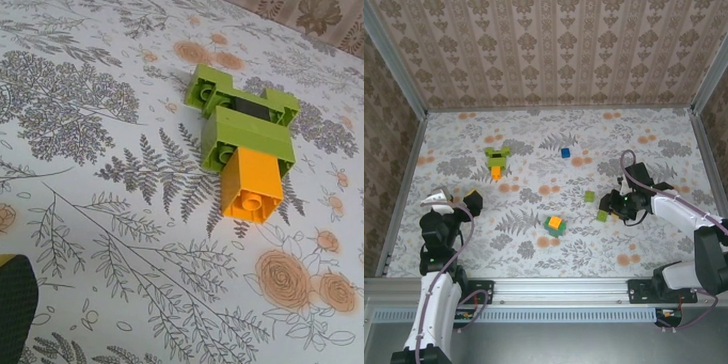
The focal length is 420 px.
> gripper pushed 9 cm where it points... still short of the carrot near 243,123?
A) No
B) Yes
B)
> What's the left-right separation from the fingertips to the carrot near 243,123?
1.0 cm right.
